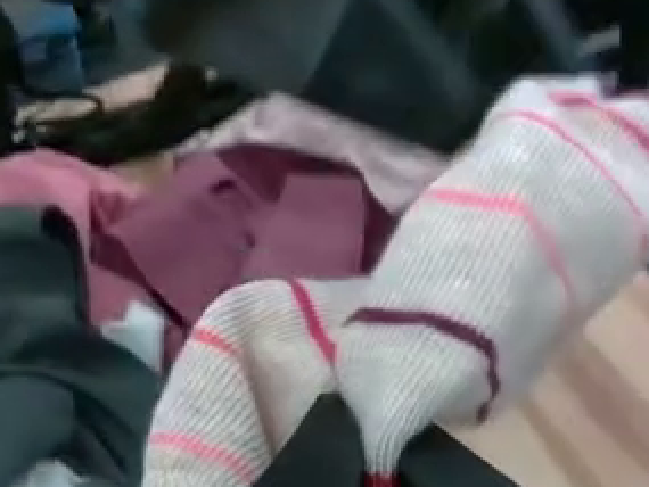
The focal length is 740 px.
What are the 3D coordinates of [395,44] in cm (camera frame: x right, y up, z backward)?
(1.3, 3.7, -14.1)

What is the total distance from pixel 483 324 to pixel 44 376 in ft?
0.784

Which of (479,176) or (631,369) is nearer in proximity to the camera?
(479,176)

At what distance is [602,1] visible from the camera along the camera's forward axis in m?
0.665

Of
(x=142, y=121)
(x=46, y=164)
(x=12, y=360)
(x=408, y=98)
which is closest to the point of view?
(x=408, y=98)

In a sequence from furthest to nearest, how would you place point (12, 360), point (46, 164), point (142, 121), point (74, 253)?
point (142, 121), point (46, 164), point (74, 253), point (12, 360)

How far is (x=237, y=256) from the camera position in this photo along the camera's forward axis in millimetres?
359

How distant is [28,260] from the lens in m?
0.325

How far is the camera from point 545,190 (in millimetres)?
108

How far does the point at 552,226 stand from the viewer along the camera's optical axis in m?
0.106

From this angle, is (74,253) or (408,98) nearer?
(408,98)

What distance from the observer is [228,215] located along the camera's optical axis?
37.5cm

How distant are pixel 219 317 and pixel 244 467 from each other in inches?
0.97

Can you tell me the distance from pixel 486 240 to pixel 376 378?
25 mm

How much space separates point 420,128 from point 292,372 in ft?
0.181

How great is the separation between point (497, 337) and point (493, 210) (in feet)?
0.060

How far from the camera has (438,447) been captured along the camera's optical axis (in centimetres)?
8.5

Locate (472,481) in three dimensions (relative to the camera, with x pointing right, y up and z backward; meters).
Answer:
(0.015, -0.025, -0.075)

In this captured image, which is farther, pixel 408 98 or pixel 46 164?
pixel 46 164

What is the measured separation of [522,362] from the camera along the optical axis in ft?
0.335

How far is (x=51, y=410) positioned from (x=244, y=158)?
25.2 cm

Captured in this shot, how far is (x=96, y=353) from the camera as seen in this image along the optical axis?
308 mm

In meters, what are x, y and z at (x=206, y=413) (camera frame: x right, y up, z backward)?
(-0.018, -0.025, -0.108)
